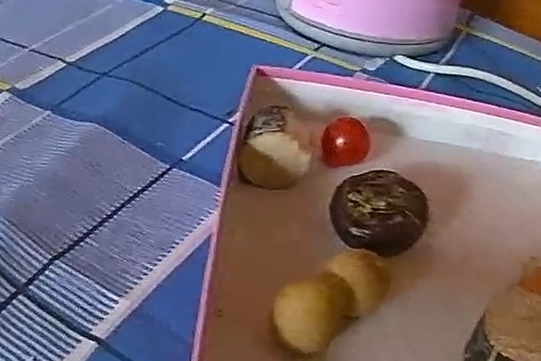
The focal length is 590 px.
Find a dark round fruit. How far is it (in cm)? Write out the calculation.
Location: (380, 213)
Edge pixels: (332, 197), (426, 225)
Apparent size = √((426 − 332)² + (225 − 197)²) = 98 px
Physical size ≈ 4.2 cm
Distance = focal length × physical size ÷ apparent size = 590 × 4.2 ÷ 98 = 25.3 cm
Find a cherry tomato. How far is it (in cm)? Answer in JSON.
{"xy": [347, 144], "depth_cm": 28.5}
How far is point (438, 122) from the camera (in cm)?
32.1
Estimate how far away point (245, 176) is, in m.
0.27
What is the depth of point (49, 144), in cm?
28.0
